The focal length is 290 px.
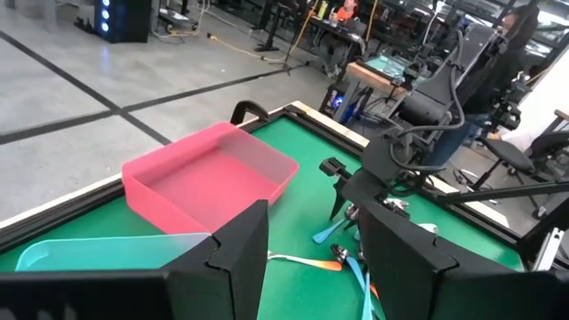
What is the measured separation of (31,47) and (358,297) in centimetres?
284.8

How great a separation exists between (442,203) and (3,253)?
0.846 metres

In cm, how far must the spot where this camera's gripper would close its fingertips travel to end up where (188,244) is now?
27.6

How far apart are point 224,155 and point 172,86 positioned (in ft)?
6.998

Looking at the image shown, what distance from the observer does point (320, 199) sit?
598 mm

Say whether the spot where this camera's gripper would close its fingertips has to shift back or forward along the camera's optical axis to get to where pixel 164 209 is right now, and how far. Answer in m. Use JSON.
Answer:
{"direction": "forward", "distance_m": 0.265}

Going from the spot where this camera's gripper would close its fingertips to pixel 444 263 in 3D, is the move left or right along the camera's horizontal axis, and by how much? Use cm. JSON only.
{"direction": "right", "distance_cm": 2.3}

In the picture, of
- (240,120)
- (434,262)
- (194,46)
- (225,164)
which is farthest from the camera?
(194,46)

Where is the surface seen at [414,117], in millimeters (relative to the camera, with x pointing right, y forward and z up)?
(198, 447, 70)

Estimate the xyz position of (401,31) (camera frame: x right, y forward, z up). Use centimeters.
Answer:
(158.0, 396.2, 182.0)

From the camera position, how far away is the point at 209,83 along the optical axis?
9.046ft

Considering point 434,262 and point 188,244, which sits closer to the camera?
point 434,262

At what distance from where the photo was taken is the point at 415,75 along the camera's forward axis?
174.0 cm

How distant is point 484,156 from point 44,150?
14.767 ft

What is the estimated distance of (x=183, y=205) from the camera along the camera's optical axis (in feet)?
1.494

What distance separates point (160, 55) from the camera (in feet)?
9.410

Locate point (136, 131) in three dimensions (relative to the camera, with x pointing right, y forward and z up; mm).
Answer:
(-952, 1805, 200)

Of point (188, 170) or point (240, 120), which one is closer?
point (188, 170)

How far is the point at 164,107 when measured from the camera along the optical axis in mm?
2152

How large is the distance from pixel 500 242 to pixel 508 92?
146.8 centimetres

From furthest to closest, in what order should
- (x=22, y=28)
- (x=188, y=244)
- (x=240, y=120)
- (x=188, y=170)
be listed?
(x=22, y=28) → (x=240, y=120) → (x=188, y=170) → (x=188, y=244)

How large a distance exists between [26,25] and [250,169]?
2.980m

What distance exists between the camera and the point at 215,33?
4160 millimetres

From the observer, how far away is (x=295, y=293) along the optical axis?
0.402 meters

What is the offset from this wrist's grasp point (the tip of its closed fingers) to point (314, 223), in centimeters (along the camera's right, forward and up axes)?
(3.9, 42.3, -9.3)

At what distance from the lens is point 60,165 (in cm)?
139.3

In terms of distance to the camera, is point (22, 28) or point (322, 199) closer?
point (322, 199)
